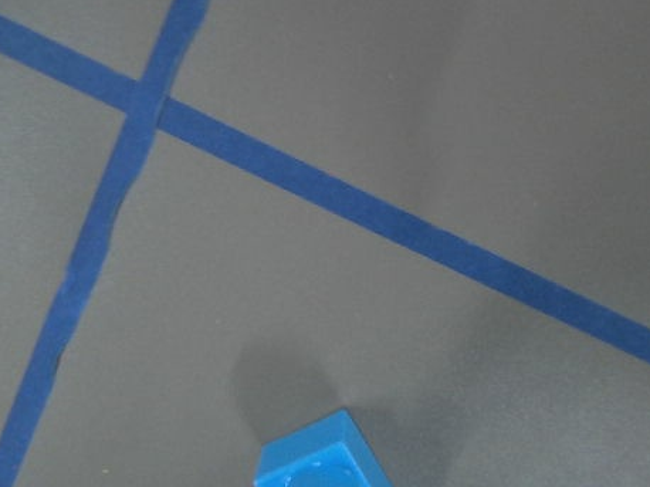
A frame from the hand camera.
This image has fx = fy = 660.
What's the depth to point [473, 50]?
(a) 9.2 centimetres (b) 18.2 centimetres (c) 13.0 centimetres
(b) 18.2 centimetres
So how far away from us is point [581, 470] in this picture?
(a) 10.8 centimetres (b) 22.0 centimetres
(b) 22.0 centimetres
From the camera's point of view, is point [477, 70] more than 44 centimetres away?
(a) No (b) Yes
(a) No
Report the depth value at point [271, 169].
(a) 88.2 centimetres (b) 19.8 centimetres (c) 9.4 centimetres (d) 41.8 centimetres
(b) 19.8 centimetres
